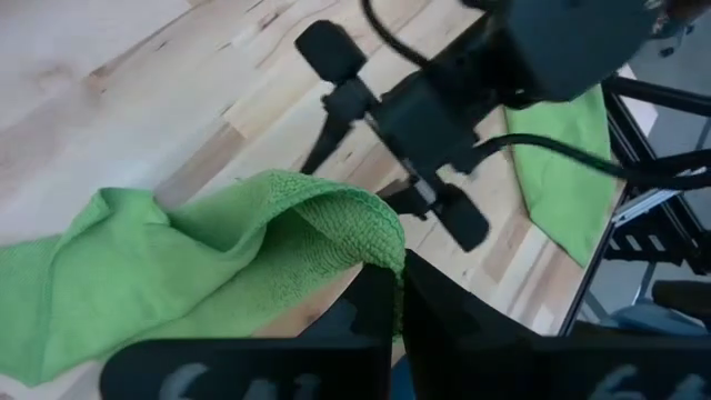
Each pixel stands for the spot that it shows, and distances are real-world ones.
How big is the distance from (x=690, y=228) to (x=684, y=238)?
25mm

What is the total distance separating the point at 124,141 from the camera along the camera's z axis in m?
0.312

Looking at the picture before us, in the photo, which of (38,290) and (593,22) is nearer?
(593,22)

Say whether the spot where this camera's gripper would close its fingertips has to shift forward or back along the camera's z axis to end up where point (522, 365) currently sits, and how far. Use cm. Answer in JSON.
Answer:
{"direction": "back", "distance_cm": 7.2}

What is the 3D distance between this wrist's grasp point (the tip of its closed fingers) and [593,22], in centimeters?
14.7

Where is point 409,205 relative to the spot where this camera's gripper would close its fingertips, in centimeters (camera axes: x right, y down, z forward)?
(2.5, -1.8, 14.2)

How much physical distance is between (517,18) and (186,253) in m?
0.267

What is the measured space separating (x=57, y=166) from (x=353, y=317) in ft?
1.101

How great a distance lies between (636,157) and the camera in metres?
0.654

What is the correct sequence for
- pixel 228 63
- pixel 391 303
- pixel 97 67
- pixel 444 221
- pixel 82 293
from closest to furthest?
pixel 391 303 → pixel 444 221 → pixel 82 293 → pixel 97 67 → pixel 228 63

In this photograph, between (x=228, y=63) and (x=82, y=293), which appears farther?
(x=228, y=63)

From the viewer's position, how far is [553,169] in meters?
0.557

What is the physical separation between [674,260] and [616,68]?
0.810 metres

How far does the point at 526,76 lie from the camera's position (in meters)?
0.173

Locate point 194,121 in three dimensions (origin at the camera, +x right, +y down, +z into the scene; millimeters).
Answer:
(-156, -78, 340)

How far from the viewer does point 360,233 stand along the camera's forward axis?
110 millimetres

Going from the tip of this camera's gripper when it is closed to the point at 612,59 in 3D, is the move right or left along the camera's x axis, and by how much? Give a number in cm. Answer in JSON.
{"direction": "right", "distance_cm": 10.7}

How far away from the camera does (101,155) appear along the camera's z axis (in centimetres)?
30.3

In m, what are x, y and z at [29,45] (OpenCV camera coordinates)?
(-0.267, -0.128, 0.289)

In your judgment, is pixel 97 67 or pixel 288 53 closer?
pixel 97 67

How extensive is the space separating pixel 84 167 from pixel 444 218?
11.61 inches

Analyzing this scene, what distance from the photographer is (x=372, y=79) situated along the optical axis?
435 millimetres

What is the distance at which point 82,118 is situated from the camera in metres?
0.300

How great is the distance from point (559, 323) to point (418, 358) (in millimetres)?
563

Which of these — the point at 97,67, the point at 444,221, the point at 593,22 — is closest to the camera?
the point at 593,22

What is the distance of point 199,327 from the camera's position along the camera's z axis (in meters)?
0.281

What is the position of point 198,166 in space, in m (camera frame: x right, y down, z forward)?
(-0.151, -0.035, 0.337)
